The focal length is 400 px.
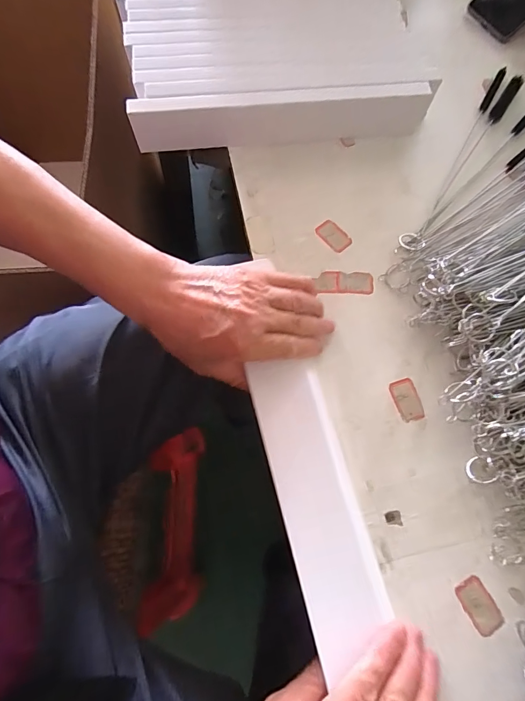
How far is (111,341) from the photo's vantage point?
39.4 centimetres

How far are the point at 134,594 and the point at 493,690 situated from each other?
1.250 ft

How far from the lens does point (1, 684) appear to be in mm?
272

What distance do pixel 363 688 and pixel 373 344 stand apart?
0.243m

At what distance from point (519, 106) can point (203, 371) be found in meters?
0.475

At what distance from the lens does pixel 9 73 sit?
76.7 cm

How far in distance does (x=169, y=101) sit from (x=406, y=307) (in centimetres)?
30.8

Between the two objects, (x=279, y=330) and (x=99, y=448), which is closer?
(x=279, y=330)

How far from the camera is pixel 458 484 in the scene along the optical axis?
32.9 centimetres

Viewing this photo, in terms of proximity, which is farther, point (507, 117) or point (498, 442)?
point (507, 117)

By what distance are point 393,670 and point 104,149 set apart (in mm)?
1144

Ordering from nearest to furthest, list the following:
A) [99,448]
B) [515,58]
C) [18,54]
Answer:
[99,448] < [515,58] < [18,54]

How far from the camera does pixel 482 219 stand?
1.291 ft

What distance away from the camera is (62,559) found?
1.154ft

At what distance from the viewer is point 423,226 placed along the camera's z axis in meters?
0.397

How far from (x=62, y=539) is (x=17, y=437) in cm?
9.9

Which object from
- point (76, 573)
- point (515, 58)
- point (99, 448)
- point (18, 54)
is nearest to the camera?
point (76, 573)

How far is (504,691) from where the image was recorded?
0.291 meters

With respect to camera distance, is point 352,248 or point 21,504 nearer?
point 21,504

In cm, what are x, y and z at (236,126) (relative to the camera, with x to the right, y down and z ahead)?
(-2.7, -23.2, 39.8)

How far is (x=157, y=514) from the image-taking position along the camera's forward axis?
2.005 feet

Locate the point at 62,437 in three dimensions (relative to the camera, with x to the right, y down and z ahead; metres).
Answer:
(-0.191, 0.082, 0.394)

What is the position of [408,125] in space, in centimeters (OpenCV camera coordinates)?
(16.4, -25.4, 42.7)
